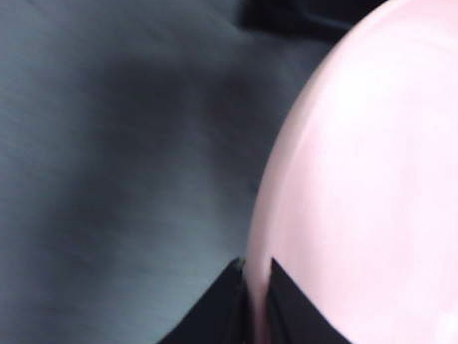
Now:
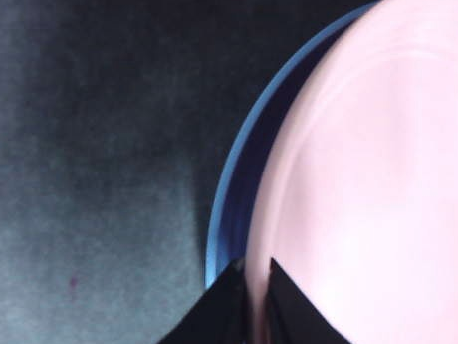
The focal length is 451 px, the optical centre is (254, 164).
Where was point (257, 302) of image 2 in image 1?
moved
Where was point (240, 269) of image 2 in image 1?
on the gripper
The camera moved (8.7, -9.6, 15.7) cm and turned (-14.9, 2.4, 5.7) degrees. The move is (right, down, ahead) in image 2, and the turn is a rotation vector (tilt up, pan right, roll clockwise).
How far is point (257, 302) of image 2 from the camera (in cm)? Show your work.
Same point in image 1: it moved, so can't triangulate
Depth ≈ 10.2 cm
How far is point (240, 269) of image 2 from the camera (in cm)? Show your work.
Same point in image 1: it moves with the camera, so can't triangulate
Depth ≈ 11.5 cm
